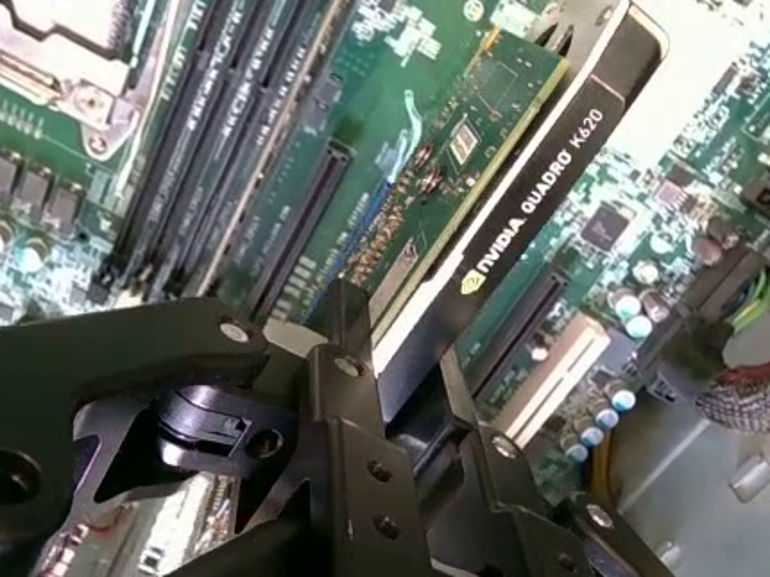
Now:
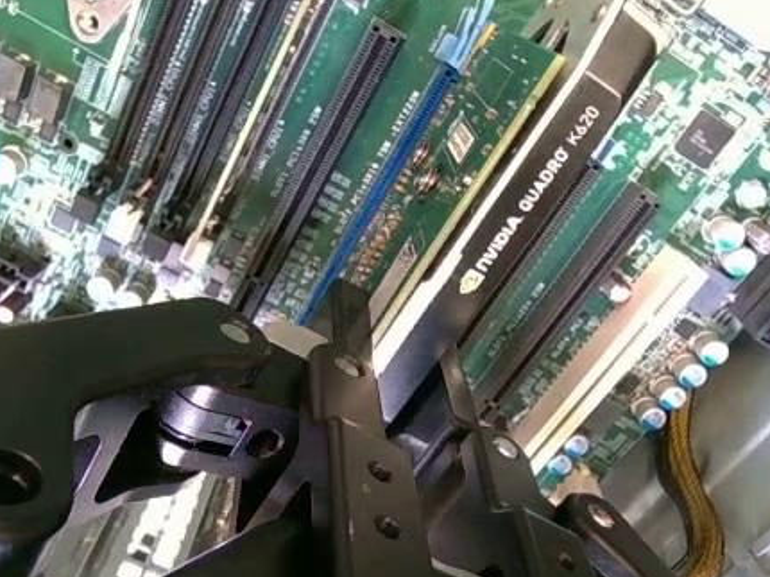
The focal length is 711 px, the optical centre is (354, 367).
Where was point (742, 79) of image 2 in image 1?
[631, 182]
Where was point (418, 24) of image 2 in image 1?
[365, 143]
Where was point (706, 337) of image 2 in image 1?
[618, 386]
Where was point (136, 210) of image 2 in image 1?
[139, 292]
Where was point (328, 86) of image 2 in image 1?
[294, 191]
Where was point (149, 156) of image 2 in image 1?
[149, 247]
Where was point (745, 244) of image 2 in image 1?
[642, 313]
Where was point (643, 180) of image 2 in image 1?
[556, 260]
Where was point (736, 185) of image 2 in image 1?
[634, 264]
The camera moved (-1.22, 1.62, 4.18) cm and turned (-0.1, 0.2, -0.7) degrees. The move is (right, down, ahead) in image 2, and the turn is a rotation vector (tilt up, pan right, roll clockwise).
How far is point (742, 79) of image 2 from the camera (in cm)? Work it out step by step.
Match in image 1: (631, 182)
Lens distortion: small
Corrected for the turn = (631, 182) rotated by (0.1, -0.2, 0.7) degrees = (631, 184)
Parallax in x = 631 − 742 = -111 px
Pixels from centre = 631 − 354 = 277 px
Depth = (focal length × move right − pixels from centre × move ahead) ÷ parallax = (711 × (-1.22) − 277 × 4.18) ÷ (-111) = (-867.42 − 1157.86) ÷ (-111) = -2025.28 ÷ (-111) = 18.2 cm
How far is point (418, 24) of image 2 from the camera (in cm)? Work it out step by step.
Match in image 1: (365, 143)
Lens distortion: small
Corrected for the turn = (365, 143) rotated by (0.1, -0.2, 0.7) degrees = (365, 142)
Parallax in y = 142 − 24 = 118 px
Pixels from centre = 142 − 367 = -225 px
Depth = (focal length × move down − pixels from centre × move ahead) ÷ parallax = (711 × 1.62 − (-225) × 4.18) ÷ 118 = (1151.82 − (-940.5)) ÷ 118 = 2092.32 ÷ 118 = 17.7 cm
